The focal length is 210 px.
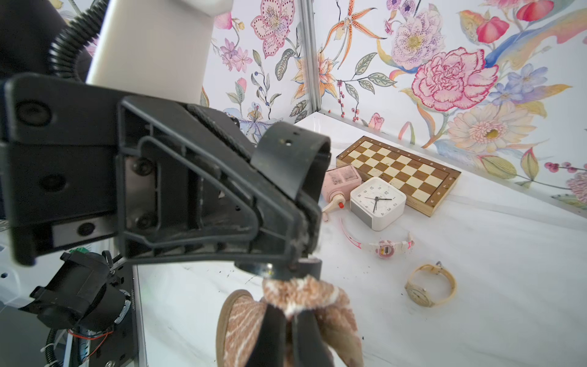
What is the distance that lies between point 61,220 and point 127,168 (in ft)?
0.106

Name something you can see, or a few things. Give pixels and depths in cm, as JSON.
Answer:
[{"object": "pink watch", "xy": [385, 249], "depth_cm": 36.6}, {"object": "cream watch", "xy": [428, 286], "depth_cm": 32.8}, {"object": "white clock", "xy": [378, 202], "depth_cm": 41.9}, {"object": "chessboard", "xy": [398, 172], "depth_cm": 47.2}]

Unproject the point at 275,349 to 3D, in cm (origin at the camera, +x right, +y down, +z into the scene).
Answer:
(-0.3, 4.7, 5.9)

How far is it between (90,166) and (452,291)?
44.0cm

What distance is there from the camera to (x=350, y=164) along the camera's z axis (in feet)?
1.585

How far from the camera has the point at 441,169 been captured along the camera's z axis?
1.484 ft

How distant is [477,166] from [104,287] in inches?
32.13

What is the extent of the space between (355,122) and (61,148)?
0.784 m

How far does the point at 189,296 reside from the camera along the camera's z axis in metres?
0.391

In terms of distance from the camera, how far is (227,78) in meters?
0.649

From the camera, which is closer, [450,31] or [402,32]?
[450,31]

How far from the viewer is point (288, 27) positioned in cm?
69.4

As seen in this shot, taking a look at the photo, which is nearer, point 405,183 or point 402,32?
point 405,183

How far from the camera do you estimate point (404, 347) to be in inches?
11.10

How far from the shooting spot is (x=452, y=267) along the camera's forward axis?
340mm

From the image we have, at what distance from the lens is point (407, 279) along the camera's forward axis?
0.340 meters

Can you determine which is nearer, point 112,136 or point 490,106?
point 112,136

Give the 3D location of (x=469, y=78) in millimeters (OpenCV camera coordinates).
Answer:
(394, -195, 440)
